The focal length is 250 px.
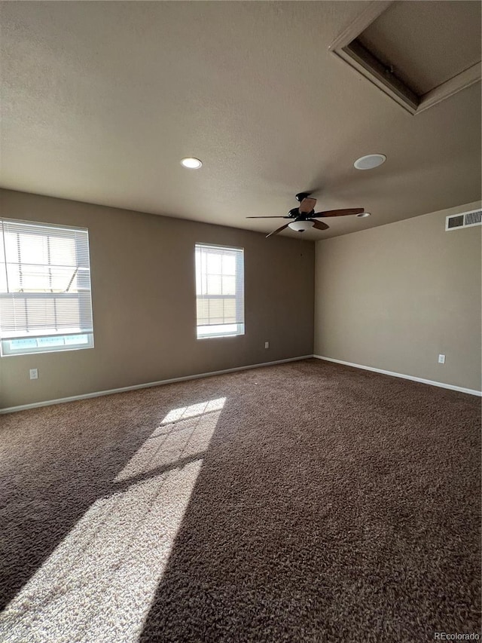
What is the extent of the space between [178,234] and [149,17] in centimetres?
286

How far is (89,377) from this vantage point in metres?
3.44

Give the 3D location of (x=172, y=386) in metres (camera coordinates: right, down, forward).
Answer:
(-1.05, 0.99, 3.87)

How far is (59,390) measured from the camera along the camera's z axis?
10.7 ft

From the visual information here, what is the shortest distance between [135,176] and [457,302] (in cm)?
440

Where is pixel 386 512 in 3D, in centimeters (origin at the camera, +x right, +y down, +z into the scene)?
(91, 119, 158)

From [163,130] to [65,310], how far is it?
251 centimetres

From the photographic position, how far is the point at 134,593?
3.77 ft

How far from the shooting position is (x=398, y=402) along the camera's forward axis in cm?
320

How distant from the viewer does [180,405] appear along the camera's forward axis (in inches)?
124

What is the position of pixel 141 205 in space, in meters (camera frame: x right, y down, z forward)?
(-1.34, -1.56, 3.40)

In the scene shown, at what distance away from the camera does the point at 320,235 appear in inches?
198

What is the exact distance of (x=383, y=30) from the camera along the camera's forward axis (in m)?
1.25

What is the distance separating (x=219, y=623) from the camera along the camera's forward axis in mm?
1038

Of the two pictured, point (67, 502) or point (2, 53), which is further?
point (67, 502)

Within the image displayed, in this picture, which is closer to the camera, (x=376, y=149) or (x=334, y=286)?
(x=376, y=149)

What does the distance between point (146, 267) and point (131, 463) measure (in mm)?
2612

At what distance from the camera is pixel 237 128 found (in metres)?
1.90

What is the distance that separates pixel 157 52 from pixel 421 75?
59.3 inches

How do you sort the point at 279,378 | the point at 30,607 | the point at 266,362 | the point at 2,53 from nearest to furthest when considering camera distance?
the point at 30,607
the point at 2,53
the point at 279,378
the point at 266,362

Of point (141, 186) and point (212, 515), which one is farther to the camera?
point (141, 186)

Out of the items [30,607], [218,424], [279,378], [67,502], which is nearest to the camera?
[30,607]

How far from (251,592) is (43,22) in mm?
2795
